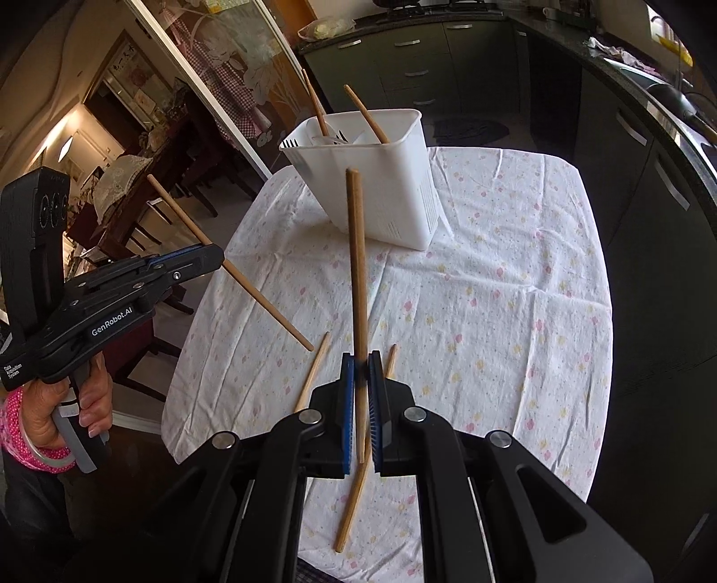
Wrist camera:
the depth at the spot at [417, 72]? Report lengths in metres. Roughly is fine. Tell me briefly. From the lens, the spot at [417, 72] is about 1.25m away.
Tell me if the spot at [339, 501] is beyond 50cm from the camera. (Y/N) N
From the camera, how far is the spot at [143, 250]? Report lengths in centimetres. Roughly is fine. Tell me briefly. The camera is separated from the spot at [143, 250] by 240cm.
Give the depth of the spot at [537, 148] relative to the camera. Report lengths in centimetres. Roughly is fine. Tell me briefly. The distance between the lens and the spot at [537, 148] is 111cm.
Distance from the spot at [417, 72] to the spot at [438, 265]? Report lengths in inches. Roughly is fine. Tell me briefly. The vector from the spot at [438, 265] to the spot at [417, 72] has a length of 65in.
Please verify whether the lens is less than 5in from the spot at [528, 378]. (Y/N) N
